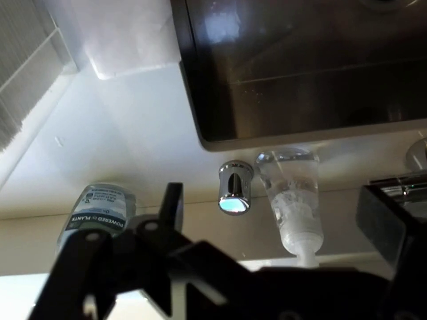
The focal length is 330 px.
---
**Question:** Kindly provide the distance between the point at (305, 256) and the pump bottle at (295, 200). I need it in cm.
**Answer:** about 6.4 cm

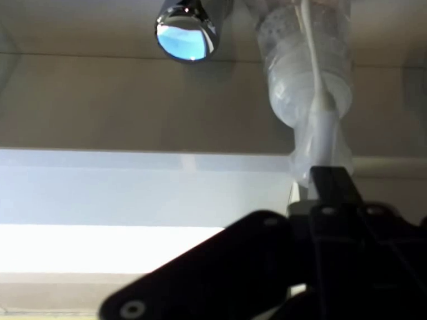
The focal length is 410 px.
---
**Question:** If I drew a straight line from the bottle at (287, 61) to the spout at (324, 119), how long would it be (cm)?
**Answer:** about 4.2 cm

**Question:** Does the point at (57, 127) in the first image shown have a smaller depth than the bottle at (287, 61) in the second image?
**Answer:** no

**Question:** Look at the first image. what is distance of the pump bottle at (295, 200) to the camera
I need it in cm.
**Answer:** about 35.7 cm

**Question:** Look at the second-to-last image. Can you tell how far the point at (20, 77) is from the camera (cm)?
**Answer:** about 26.1 cm

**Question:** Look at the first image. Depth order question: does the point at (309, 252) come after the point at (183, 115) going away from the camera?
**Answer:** no

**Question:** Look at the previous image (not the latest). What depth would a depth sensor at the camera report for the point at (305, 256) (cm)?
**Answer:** about 31.7 cm

